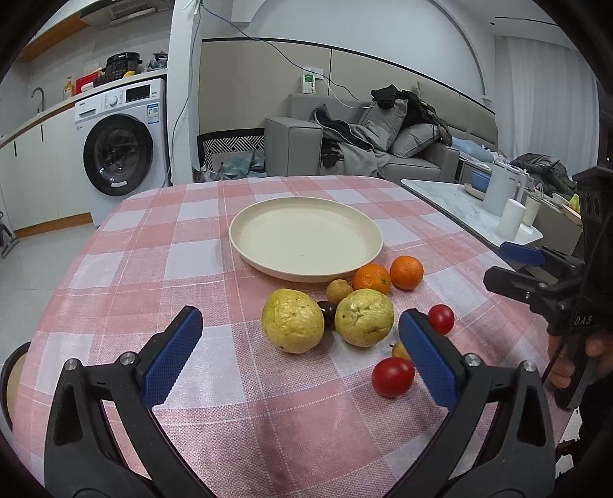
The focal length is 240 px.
With the larger yellow fruit seen at [292, 318] as the fixed target, is the cream plate seen at [294, 239] moved down or up in the image? down
Assess: is the larger yellow fruit seen at [292, 318] narrow enough for a finger spread of 2 cm? no
Look at the cream plate seen at [294, 239]. Is the larger yellow fruit seen at [292, 318] closer to the camera than that, or farther? closer
